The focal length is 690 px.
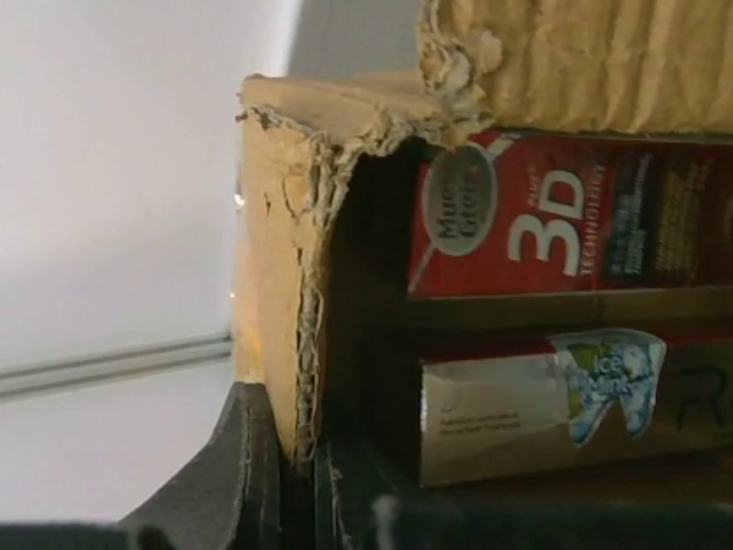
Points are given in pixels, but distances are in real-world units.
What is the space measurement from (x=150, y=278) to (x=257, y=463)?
2.393 feet

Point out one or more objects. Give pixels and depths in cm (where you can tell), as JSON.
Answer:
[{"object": "pale carton", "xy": [610, 399]}, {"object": "red toothpaste carton", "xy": [628, 238], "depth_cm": 22.1}]

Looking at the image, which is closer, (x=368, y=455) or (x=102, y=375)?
(x=368, y=455)

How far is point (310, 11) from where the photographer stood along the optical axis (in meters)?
0.63

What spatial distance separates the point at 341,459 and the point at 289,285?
1.07 inches

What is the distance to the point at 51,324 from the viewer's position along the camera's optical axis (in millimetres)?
749

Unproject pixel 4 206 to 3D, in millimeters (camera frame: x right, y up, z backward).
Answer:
(-347, 66, -638)

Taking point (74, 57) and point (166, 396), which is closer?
point (74, 57)

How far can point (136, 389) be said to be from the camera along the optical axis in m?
0.81

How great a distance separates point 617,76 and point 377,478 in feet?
0.22

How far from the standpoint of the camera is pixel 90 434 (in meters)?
0.74

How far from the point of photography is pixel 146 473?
725mm

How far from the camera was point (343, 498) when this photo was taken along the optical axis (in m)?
0.08

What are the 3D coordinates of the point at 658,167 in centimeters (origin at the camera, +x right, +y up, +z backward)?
(8.9, 3.2, -22.0)

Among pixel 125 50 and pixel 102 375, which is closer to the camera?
pixel 125 50

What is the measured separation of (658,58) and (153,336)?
80.6cm

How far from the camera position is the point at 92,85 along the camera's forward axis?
61.7 centimetres

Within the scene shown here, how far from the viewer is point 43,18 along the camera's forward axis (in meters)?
0.56
